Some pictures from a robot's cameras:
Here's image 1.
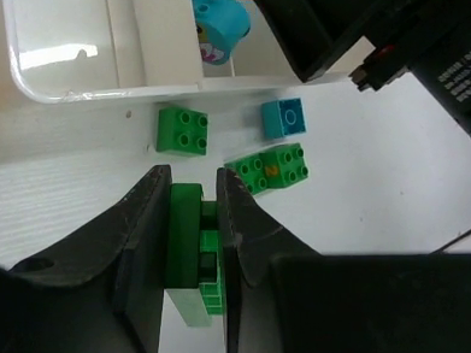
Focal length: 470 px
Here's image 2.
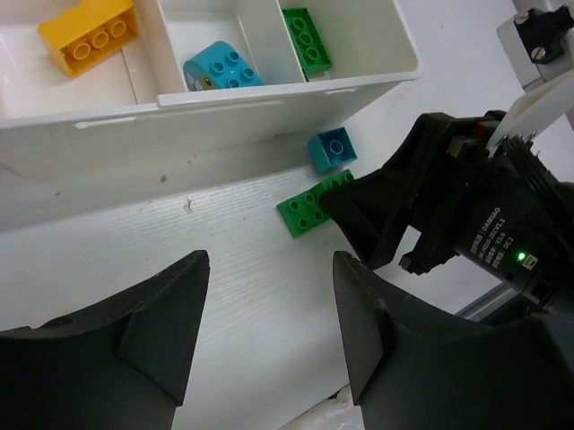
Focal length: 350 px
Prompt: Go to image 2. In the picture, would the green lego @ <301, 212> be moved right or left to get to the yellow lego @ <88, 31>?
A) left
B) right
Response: A)

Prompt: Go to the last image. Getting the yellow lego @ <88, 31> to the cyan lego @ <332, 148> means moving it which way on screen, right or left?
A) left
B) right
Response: B)

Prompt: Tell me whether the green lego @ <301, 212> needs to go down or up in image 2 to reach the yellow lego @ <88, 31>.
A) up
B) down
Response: A)

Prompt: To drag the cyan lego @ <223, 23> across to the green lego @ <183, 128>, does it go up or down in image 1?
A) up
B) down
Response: B)

